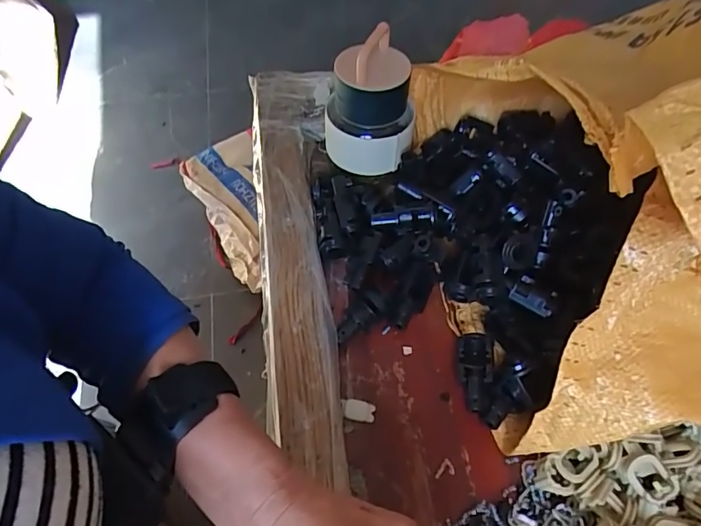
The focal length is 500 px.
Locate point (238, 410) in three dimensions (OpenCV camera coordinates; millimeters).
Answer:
(-61, 81, 271)

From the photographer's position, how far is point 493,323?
0.371 m

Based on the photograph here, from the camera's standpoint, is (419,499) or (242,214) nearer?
(419,499)

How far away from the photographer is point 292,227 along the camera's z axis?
0.416 metres

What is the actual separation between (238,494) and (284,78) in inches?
16.98

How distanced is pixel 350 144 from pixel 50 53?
1.877 meters

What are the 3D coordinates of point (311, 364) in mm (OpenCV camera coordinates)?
(-28, 71, 350)

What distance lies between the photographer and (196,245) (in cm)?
142.9

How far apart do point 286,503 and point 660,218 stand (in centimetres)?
23.5

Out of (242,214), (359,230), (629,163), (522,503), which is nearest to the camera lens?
(629,163)

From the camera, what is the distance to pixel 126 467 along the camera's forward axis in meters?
0.259

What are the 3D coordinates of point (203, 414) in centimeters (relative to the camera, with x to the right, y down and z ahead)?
(-7.8, 8.1, 26.4)

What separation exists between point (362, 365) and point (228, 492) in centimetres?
14.1

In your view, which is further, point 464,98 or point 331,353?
point 464,98

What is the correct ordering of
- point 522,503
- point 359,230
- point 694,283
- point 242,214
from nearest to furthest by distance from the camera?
point 694,283 < point 522,503 < point 359,230 < point 242,214

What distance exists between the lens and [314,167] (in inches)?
18.96

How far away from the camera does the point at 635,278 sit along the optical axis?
258 millimetres

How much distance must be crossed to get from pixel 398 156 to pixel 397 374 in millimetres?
187

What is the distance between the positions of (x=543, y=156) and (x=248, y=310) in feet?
2.958

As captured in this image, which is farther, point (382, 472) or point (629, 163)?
point (382, 472)

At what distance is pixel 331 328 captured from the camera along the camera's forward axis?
36.5 centimetres

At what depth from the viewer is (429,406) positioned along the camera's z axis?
350mm

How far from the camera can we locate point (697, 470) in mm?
300
